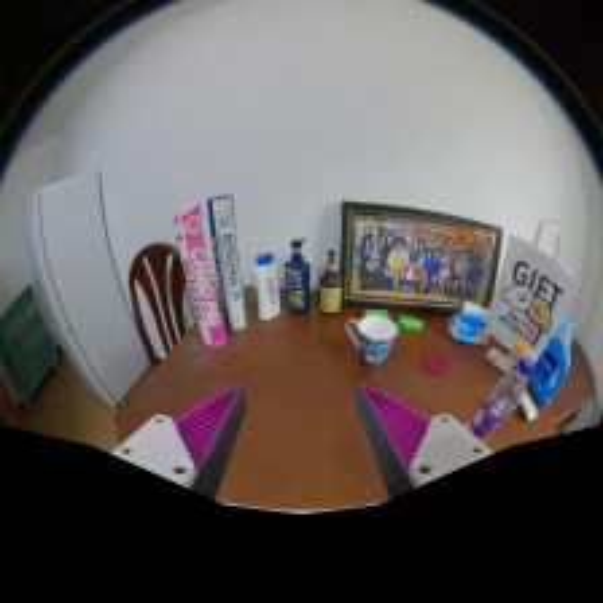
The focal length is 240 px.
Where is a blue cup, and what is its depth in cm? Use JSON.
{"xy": [380, 345], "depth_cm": 49.2}
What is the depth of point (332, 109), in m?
0.57
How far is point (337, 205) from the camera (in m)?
0.73
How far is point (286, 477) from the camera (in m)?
0.32
